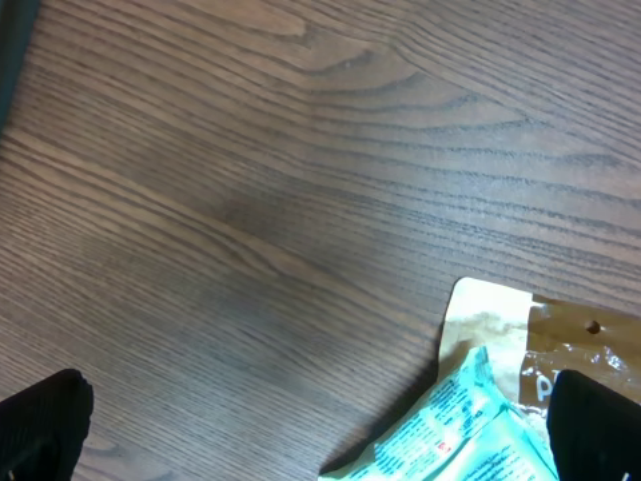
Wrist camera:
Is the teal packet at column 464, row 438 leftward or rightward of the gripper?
Right

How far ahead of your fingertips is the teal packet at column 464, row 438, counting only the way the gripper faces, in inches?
3.3 in

